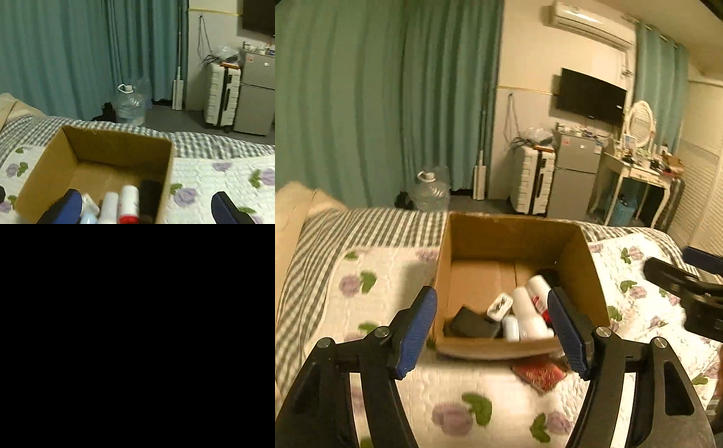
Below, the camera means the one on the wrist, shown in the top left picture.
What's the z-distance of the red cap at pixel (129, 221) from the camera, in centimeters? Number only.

25.0

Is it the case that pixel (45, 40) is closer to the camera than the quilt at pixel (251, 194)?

No.

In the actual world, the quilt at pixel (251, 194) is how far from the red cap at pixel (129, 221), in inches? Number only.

9.8

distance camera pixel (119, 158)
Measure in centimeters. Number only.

36.1

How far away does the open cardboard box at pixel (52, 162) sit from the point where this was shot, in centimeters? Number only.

31.2

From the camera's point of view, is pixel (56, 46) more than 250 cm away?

No.

